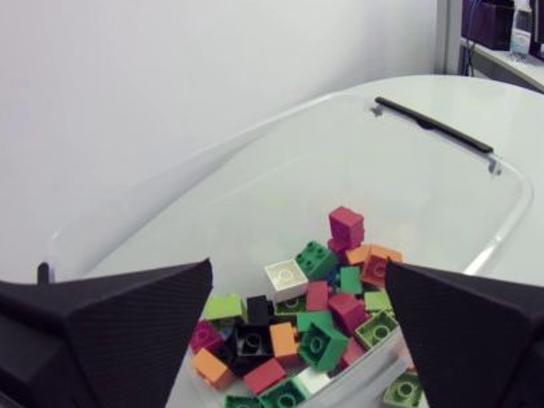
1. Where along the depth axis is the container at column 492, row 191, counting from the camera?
14.9 cm
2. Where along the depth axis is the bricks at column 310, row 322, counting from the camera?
23.2 cm
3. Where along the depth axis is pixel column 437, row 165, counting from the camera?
18.4 cm
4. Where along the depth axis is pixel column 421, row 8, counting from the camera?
94.3 cm
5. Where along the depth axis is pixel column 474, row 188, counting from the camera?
16.0 cm
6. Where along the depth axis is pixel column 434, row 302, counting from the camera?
7.0 cm
